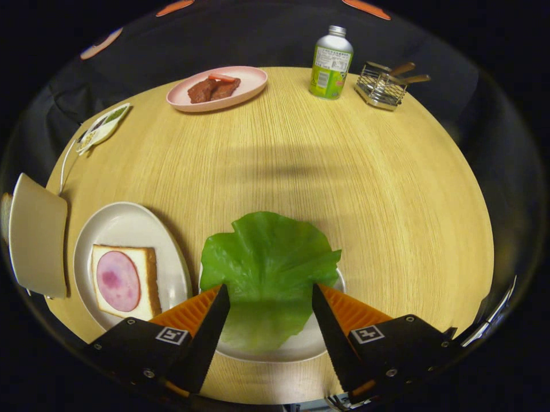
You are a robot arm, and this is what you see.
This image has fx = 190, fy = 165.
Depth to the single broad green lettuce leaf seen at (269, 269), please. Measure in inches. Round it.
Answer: 5 in
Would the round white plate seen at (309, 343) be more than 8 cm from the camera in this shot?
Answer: Yes
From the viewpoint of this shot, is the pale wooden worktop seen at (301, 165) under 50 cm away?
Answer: Yes
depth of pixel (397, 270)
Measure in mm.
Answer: 164 mm
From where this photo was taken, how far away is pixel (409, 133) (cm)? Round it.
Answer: 25 cm
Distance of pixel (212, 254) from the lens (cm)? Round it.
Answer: 15 cm
